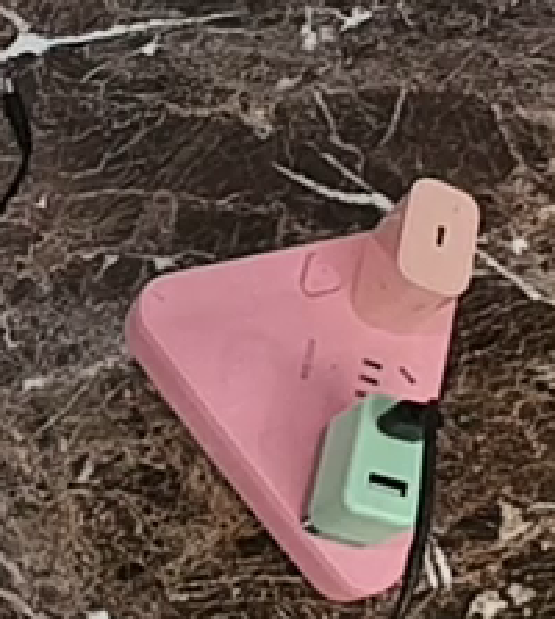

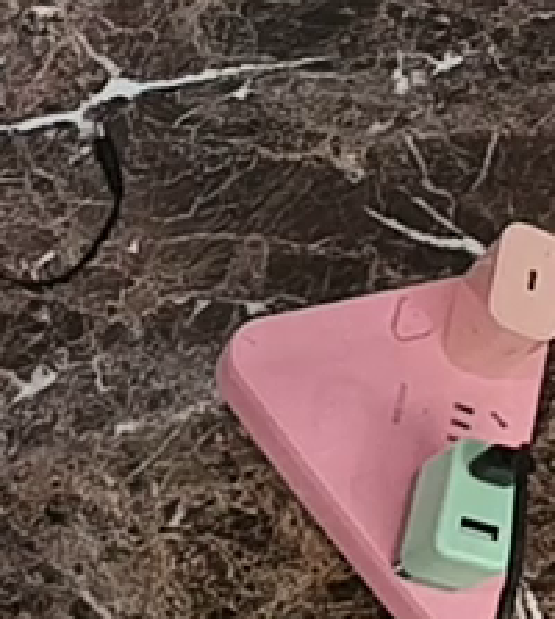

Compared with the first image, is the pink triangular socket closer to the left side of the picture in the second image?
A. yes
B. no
B
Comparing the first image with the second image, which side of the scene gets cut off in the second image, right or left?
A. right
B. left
A
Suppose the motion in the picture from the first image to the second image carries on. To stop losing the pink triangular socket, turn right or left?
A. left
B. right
B
